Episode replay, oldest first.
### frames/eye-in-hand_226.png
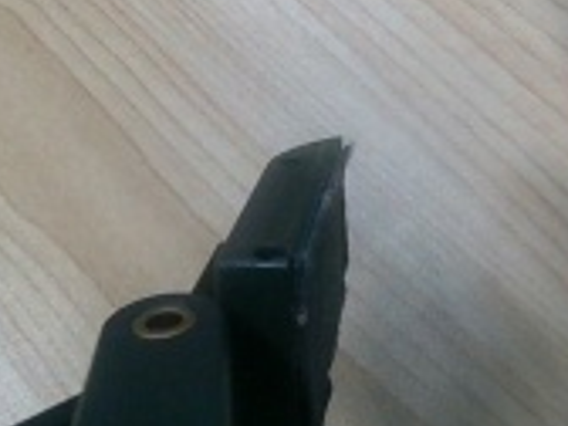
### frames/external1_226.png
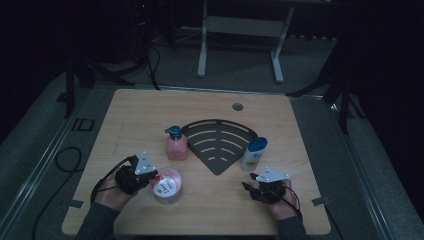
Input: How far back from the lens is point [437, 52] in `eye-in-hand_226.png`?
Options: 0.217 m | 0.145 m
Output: 0.145 m
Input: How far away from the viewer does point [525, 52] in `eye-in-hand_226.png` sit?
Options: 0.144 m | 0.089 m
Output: 0.144 m
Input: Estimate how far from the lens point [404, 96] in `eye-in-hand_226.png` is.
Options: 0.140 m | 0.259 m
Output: 0.140 m
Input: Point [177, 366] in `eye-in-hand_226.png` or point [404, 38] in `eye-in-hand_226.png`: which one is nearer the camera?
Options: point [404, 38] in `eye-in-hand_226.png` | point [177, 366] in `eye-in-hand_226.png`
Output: point [177, 366] in `eye-in-hand_226.png`
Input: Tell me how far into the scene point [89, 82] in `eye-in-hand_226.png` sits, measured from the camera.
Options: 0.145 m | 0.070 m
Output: 0.145 m
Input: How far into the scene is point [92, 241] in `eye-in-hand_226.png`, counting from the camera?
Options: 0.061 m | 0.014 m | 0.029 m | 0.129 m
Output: 0.129 m
